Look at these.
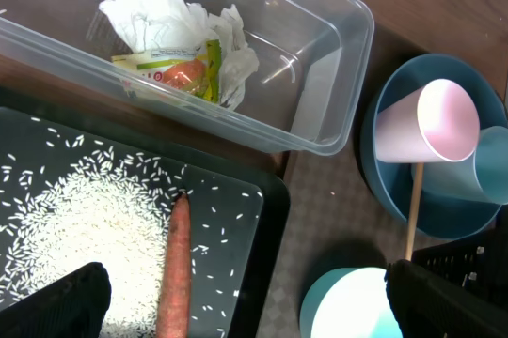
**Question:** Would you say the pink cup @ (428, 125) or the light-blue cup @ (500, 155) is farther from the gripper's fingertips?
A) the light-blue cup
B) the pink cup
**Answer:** A

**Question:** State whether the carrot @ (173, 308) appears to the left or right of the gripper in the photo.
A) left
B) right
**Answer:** A

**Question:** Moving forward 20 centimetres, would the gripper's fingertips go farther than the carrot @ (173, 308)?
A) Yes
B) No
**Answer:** A

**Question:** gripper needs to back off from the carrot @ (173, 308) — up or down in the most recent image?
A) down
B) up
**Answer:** B

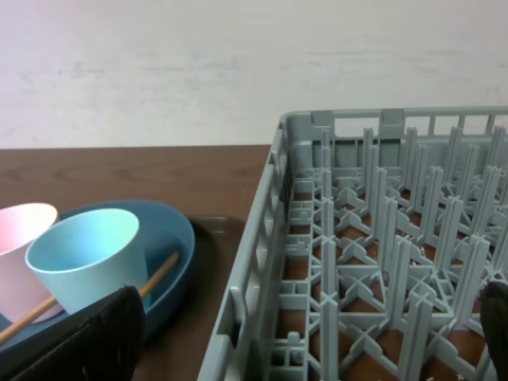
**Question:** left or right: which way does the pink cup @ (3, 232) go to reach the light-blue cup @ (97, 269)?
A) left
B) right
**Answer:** B

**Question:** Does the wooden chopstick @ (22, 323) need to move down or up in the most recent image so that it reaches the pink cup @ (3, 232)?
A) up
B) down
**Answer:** A

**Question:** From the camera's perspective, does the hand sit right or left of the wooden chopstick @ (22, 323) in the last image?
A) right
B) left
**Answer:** A

